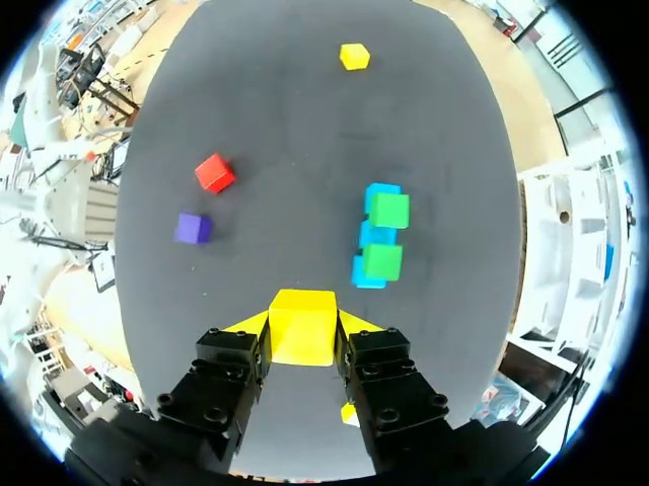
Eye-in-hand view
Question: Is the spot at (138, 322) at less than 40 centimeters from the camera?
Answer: yes

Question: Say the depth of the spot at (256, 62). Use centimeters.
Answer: around 23.8 centimeters

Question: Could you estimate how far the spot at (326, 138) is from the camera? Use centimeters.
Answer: around 23.6 centimeters

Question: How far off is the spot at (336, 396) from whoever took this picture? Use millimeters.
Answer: around 232 millimeters

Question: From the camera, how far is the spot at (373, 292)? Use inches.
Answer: around 9.2 inches

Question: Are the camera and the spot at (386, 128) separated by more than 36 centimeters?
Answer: no

